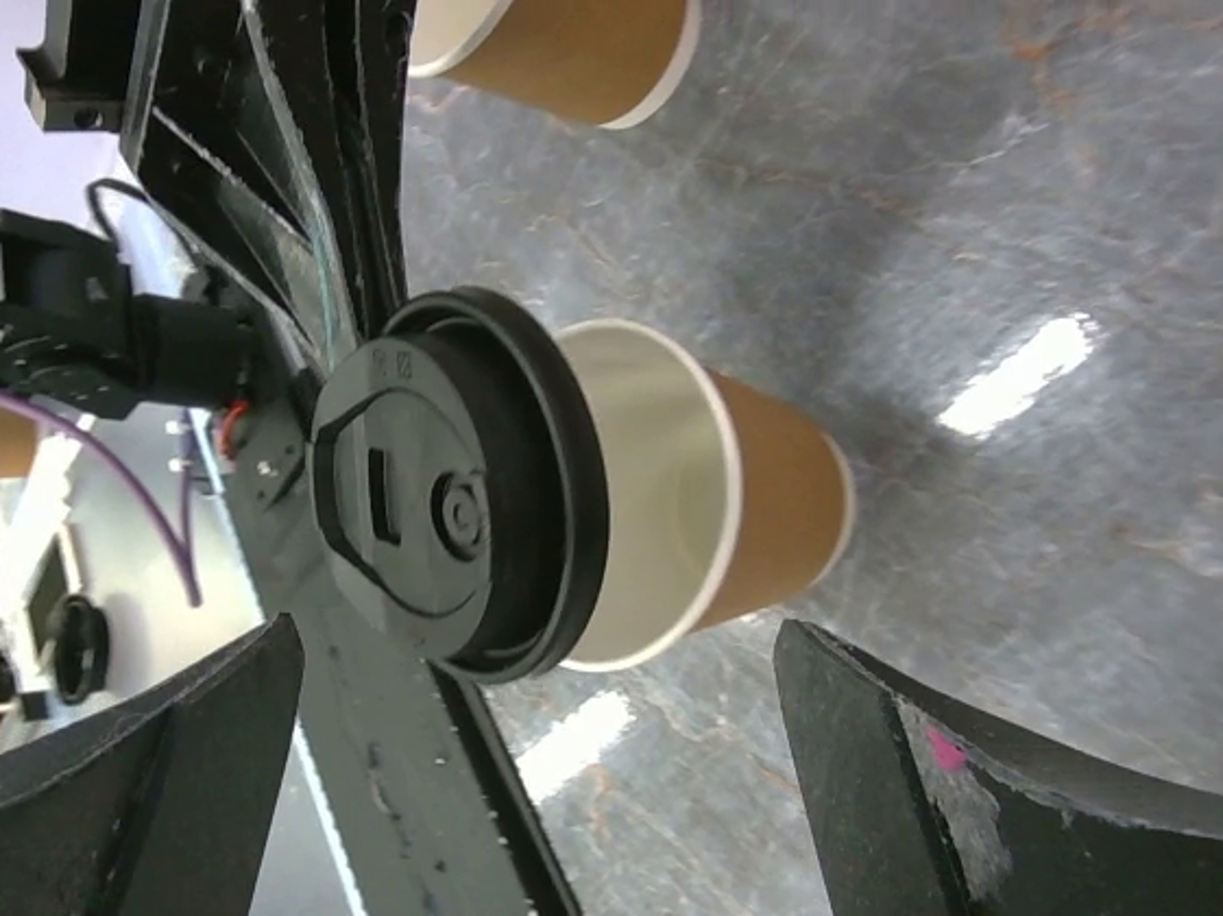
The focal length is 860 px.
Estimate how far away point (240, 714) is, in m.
0.121
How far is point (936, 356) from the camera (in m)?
0.245
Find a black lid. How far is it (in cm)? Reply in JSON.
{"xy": [461, 500], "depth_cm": 17.1}
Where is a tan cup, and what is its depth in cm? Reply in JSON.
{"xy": [602, 64], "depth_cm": 28.2}
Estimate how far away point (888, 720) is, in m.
0.102
